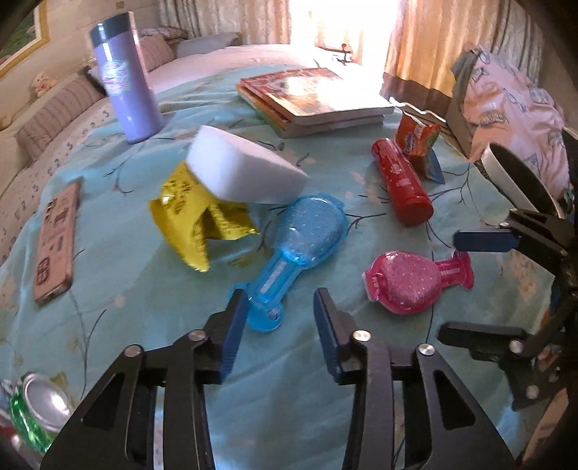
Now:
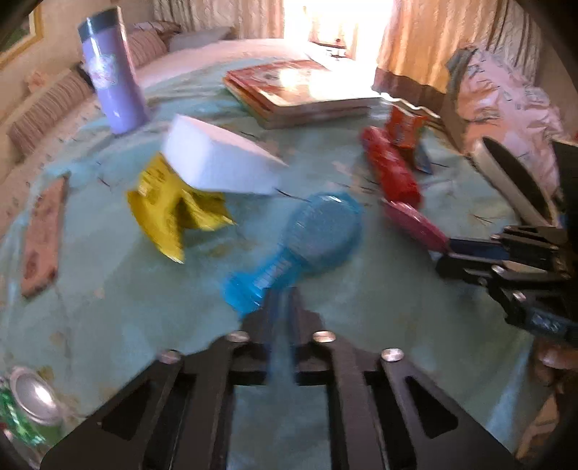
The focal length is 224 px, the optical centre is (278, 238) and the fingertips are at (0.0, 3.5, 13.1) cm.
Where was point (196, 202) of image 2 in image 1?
[221, 212]
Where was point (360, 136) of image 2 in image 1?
[375, 146]
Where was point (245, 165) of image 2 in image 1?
[270, 177]
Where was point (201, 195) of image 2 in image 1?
[226, 205]
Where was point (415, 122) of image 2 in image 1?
[426, 131]
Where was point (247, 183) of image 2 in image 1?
[272, 194]
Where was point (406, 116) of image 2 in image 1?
[418, 124]
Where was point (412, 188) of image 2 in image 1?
[425, 197]
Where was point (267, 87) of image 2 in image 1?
[282, 95]
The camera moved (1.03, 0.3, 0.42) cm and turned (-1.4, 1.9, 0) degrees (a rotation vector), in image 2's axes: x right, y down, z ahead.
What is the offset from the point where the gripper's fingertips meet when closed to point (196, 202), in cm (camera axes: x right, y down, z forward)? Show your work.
Same point in image 1: (221, 212)
Lens distortion: too large to triangulate
Depth by eye ≈ 12.5 cm
Right of the camera ≈ -4.9 cm
Down from the camera ≈ -2.1 cm
Offset = (right, down, depth) − fingertips = (-4.9, -2.1, 12.5) − (0.0, 3.5, 13.1) = (-4.9, -5.6, -0.6) cm
Between the fingers? no
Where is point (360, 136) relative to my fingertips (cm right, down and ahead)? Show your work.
Same point in image 1: (375, 146)
Lens distortion: too large to triangulate
Depth by eye ≈ 18.9 cm
Right of the camera ≈ 7.9 cm
Down from the camera ≈ -9.7 cm
Offset = (right, down, depth) − fingertips = (7.9, -9.7, 18.9) − (0.0, 3.5, 13.1) = (7.9, -13.2, 5.8) cm
Between the fingers? no
